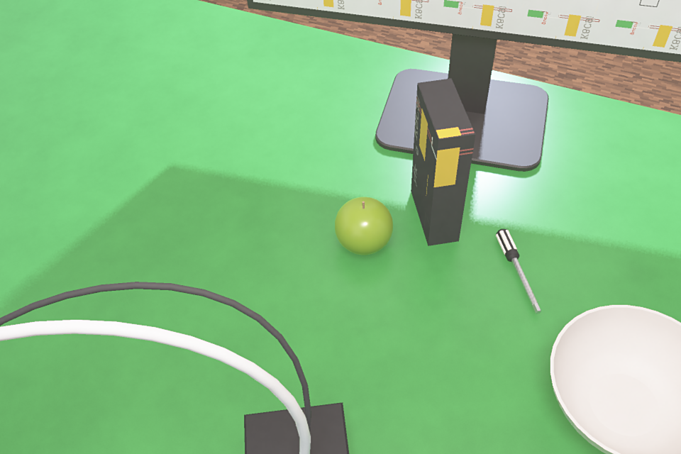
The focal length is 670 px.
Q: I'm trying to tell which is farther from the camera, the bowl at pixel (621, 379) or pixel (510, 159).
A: Pixel (510, 159).
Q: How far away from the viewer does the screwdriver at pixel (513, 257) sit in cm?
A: About 76.2 centimetres.
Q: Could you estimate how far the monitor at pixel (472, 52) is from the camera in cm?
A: About 85.1 centimetres.
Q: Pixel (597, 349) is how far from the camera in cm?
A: About 68.0 centimetres.
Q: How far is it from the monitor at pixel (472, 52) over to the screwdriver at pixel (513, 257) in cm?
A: About 27.3 centimetres.
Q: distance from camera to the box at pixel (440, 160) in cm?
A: About 68.4 centimetres.
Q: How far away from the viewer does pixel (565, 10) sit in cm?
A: About 76.5 centimetres.
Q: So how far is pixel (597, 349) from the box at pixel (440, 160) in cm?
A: About 24.8 centimetres.
